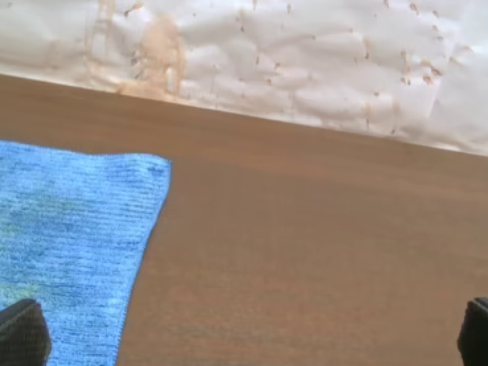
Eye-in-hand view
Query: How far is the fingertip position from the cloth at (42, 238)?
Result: 286 millimeters.
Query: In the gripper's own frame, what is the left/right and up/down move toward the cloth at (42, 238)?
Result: 170 millimeters left, 125 millimeters down.
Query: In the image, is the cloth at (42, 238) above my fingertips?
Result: Yes.
